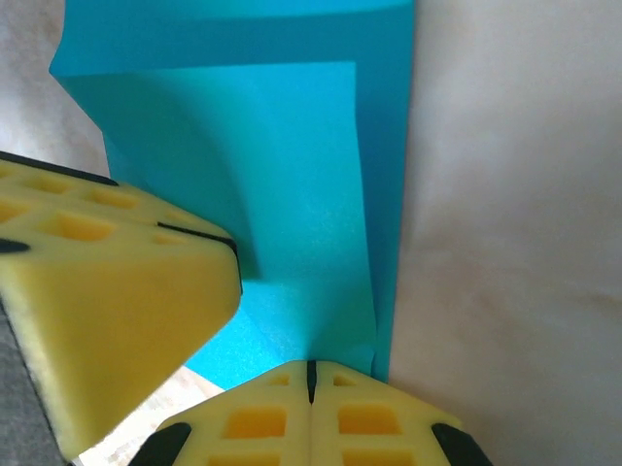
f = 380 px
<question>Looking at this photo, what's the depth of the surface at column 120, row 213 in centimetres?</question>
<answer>7.6</answer>
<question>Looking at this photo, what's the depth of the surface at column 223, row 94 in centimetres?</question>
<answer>7.4</answer>
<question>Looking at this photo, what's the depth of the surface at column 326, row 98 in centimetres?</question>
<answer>6.5</answer>
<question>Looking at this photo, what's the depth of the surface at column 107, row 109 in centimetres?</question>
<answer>9.3</answer>
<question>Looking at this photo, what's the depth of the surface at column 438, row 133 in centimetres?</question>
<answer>6.1</answer>
